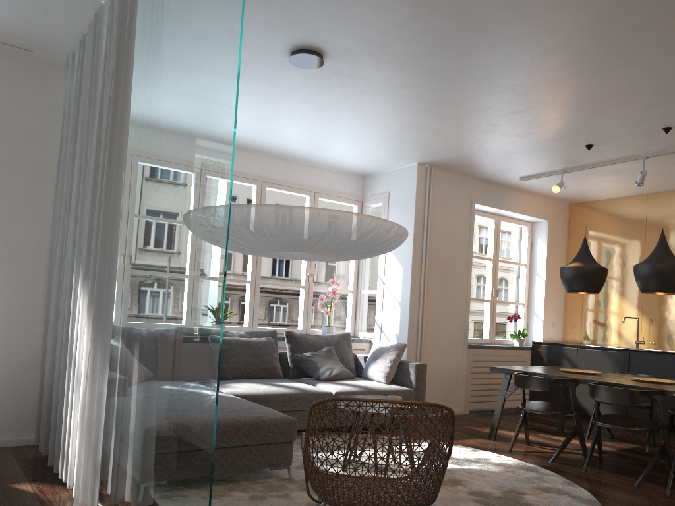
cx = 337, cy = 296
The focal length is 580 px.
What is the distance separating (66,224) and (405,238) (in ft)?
7.18

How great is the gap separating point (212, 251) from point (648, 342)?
6.52 metres

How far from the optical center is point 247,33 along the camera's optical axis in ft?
11.9

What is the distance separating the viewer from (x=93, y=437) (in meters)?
2.77

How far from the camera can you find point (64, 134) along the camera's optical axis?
403 cm

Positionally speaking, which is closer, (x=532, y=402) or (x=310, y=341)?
(x=532, y=402)

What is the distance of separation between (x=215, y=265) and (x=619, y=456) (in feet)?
14.4

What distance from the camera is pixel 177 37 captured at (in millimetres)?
2548

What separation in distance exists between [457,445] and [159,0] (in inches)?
157

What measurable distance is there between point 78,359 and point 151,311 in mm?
862

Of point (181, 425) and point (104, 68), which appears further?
point (104, 68)

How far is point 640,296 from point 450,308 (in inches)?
96.8

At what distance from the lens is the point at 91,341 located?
2.79 meters

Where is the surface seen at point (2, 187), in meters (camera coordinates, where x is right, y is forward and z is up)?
(-2.35, 4.09, 0.77)

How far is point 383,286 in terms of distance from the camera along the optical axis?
6.70m

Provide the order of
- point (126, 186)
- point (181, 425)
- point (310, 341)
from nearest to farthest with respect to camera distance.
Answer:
point (181, 425) → point (126, 186) → point (310, 341)

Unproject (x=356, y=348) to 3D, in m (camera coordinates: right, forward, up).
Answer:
(0.22, 6.71, -0.59)

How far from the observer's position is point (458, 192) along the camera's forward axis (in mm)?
6751

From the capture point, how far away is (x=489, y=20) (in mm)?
3299

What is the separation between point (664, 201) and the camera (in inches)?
275

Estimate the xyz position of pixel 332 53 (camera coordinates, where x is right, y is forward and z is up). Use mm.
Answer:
(-33, 3843, 1603)

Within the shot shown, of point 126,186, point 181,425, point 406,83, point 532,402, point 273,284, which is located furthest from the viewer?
point 273,284

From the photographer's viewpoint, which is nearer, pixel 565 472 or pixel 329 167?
pixel 565 472
